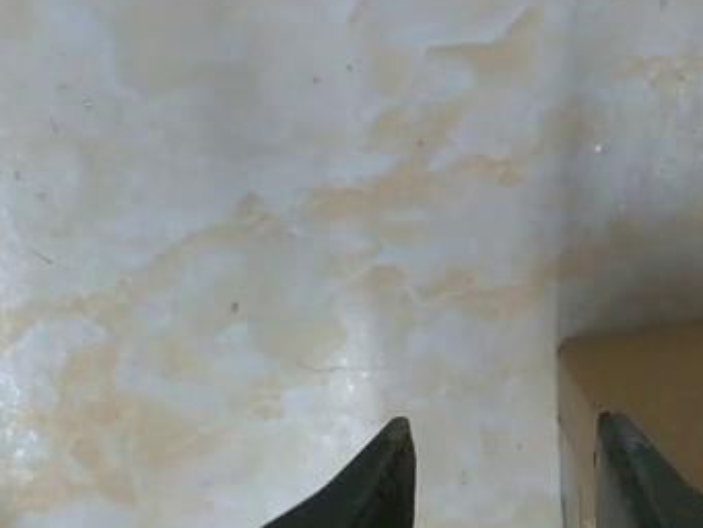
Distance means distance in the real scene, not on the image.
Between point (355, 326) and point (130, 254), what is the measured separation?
5.7 centimetres

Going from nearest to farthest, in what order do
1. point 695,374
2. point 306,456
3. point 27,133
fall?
point 695,374, point 27,133, point 306,456

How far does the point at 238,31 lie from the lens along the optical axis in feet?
0.702

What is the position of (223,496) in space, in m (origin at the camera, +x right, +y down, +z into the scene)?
(-0.033, 0.062, 0.243)

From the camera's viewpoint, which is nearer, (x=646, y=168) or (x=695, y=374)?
(x=695, y=374)

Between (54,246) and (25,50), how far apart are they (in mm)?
45

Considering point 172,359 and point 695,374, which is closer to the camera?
point 695,374

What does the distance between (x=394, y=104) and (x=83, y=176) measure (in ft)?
0.244

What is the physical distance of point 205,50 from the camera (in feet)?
0.706

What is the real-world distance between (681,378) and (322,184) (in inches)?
3.84

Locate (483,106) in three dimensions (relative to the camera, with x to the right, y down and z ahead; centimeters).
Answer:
(3.3, -3.8, 21.8)

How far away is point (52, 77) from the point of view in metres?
0.217

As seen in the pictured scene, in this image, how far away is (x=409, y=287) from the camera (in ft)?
0.750

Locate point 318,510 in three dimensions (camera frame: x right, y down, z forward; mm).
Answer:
(-4, 28, 103)

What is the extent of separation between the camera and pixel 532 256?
22.7 cm

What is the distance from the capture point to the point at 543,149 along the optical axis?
0.722 feet

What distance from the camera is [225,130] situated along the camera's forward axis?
219 millimetres

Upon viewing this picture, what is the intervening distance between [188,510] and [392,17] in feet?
0.450

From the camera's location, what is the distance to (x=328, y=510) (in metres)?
0.102

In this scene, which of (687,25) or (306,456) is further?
(306,456)

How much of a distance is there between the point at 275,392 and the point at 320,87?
0.078 m

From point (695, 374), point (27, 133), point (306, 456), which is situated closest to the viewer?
point (695, 374)

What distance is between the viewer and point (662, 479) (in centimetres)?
10.7
